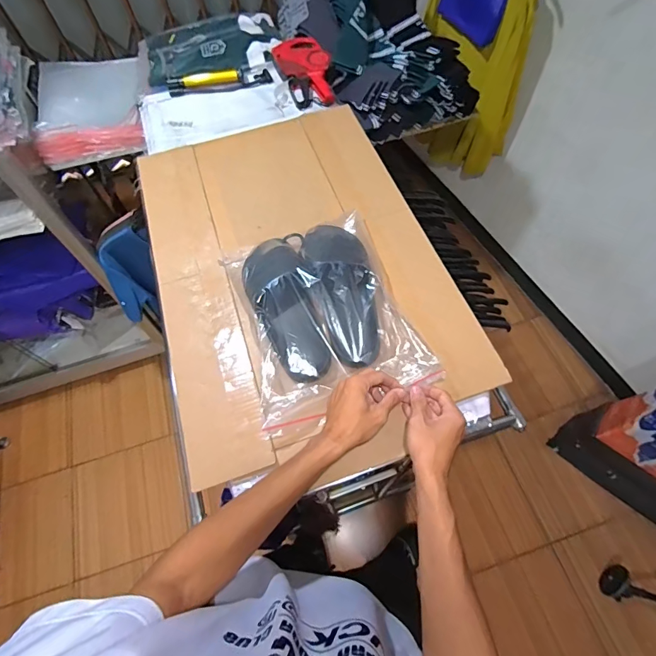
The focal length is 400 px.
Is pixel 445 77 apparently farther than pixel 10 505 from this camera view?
No

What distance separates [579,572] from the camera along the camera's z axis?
129.2 cm

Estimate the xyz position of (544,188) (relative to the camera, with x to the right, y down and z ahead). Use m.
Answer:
(0.879, -0.566, 1.622)

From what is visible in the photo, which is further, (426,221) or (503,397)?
(426,221)

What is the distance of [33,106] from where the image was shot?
1.021 meters

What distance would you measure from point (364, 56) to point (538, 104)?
86.7cm

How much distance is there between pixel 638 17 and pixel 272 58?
1.076 m

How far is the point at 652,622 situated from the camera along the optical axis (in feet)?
3.977

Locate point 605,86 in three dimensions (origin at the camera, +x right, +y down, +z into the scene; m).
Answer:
(0.924, -0.802, 1.325)

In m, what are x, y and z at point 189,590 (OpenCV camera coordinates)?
(-0.145, 0.275, 0.418)

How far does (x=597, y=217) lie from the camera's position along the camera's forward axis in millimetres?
1489

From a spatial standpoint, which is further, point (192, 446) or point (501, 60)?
point (501, 60)

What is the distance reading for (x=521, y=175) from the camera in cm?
167.2

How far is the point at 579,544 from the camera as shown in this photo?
133.5cm

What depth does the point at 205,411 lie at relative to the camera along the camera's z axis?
0.630 m

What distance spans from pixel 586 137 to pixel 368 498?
59.65 inches

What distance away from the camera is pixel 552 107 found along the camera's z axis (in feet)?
4.870

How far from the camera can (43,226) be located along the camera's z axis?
1.029 metres

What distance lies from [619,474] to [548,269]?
81.3 cm

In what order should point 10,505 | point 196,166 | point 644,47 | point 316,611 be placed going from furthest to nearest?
point 10,505, point 644,47, point 196,166, point 316,611

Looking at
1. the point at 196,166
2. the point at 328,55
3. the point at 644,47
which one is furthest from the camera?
the point at 644,47

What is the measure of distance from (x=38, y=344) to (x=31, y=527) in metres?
0.673

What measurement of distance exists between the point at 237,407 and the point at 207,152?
60.4 centimetres
